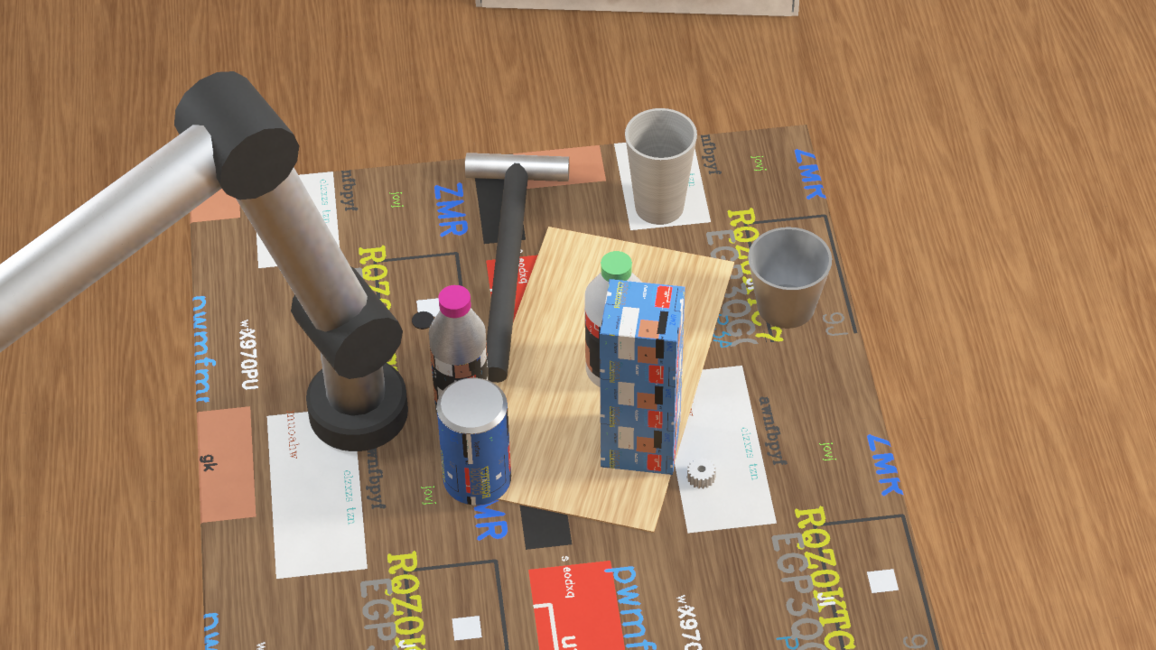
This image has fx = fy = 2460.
**Question:** Between the cup at (660, 162) and the spot at pixel (309, 208), how far is it? Roughly is fine. Don't use digits.
**Answer:** Forty-eight centimetres

**Question:** Please report the distance between the lens and the cup at (660, 162). Roughly is fine. Don't use digits.
**Answer:** Two hundred fifty-one centimetres

**Question:** Nearer to camera: the can at (474, 441), or the spot at pixel (694, 114)?
**Answer:** The can at (474, 441)

